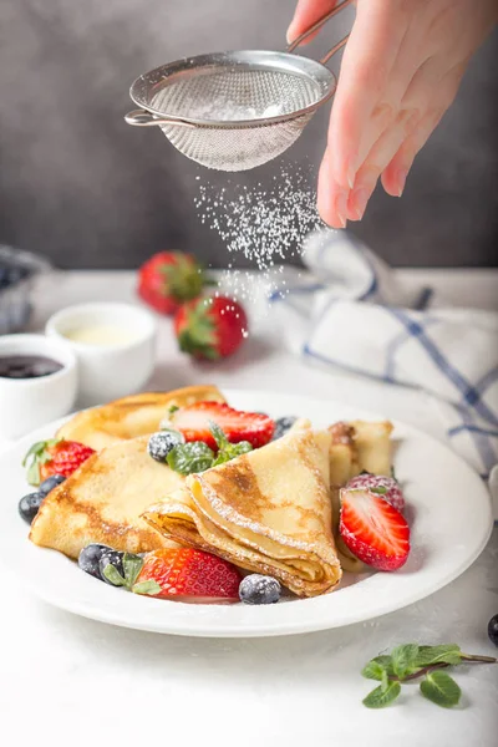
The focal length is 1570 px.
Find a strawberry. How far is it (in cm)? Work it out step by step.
Location: (191, 574)
Edge pixels: (142, 567), (239, 582)
Span in pixels = √((239 − 142)² + (582 − 567)²) = 98 px
True span ≈ 4.3 cm
Distance from the camera = focal length × true span / span in pixels = 1570 × 4.3 / 98 = 68.9 cm
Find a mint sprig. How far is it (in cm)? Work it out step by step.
Location: (417, 669)
Edge pixels: (364, 676), (496, 661)
Span in pixels = √((496 − 364)² + (676 − 661)²) = 133 px
True span ≈ 5.6 cm
Distance from the camera = focal length × true span / span in pixels = 1570 × 5.6 / 133 = 66.1 cm
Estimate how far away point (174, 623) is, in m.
0.653
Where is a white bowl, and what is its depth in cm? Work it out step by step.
Location: (111, 357)
Edge pixels: (77, 305), (138, 390)
Span in pixels = √((138 − 77)² + (390 − 305)²) = 105 px
True span ≈ 6.1 cm
Distance from the camera = focal length × true span / span in pixels = 1570 × 6.1 / 105 = 91.2 cm
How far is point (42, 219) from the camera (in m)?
1.124
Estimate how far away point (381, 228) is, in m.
1.133
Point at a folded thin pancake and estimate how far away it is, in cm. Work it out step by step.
Location: (262, 512)
Edge pixels: (147, 509), (331, 519)
Span in pixels = √((331 − 147)² + (519 − 509)²) = 184 px
True span ≈ 8.2 cm
Distance from the camera = focal length × true span / span in pixels = 1570 × 8.2 / 184 = 70.0 cm
